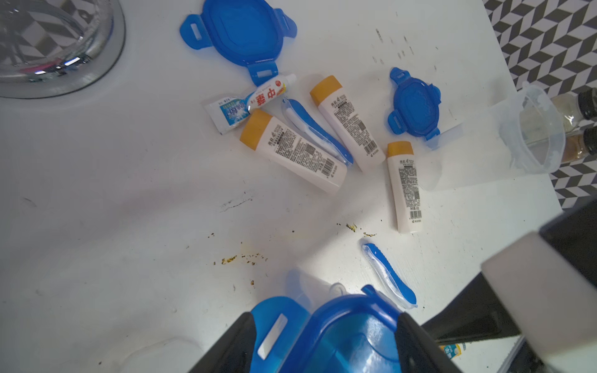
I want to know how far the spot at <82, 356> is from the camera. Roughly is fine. 0.17 m
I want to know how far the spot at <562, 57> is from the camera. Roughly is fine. 0.41 m
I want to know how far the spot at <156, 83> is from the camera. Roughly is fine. 0.21 m
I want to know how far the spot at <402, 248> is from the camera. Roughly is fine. 0.30 m
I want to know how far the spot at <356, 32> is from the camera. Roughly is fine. 0.31 m
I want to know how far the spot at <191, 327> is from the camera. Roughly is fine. 0.20 m
